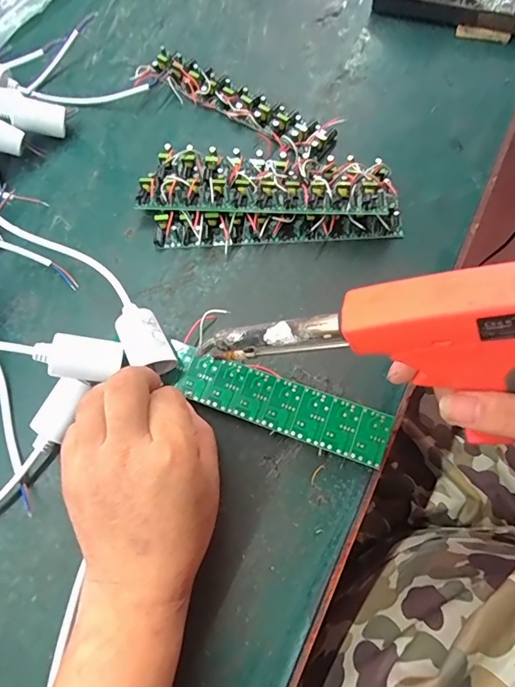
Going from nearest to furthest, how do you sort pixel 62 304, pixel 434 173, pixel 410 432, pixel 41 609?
pixel 41 609 → pixel 62 304 → pixel 434 173 → pixel 410 432

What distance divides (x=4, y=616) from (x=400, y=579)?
266 mm

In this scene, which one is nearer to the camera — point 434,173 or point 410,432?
point 434,173

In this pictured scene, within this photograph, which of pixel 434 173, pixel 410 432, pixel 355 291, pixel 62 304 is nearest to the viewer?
pixel 355 291

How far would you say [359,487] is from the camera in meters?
0.297

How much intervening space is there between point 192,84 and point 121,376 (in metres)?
0.322

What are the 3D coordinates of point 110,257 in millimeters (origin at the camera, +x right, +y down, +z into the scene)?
(-122, -71, 367)

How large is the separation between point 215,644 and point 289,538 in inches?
2.93

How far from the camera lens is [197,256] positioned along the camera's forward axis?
36.7 centimetres

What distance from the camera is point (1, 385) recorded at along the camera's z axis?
1.062 ft

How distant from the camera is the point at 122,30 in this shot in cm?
47.4

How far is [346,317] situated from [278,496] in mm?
144

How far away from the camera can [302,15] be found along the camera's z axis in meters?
0.479

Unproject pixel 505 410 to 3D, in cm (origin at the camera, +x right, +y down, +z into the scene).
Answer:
(12.6, 3.4, 22.5)

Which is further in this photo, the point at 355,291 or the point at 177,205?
the point at 177,205

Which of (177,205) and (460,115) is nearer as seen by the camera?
(177,205)

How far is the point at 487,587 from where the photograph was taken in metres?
0.278

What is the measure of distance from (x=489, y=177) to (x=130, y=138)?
1.070 ft

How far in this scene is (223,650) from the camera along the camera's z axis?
26.5cm

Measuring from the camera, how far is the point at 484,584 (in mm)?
279

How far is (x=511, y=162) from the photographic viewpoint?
1353 mm

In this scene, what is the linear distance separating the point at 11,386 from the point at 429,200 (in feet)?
1.211

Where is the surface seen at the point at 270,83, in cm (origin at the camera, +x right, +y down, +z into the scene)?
(1.3, -25.9, 44.0)
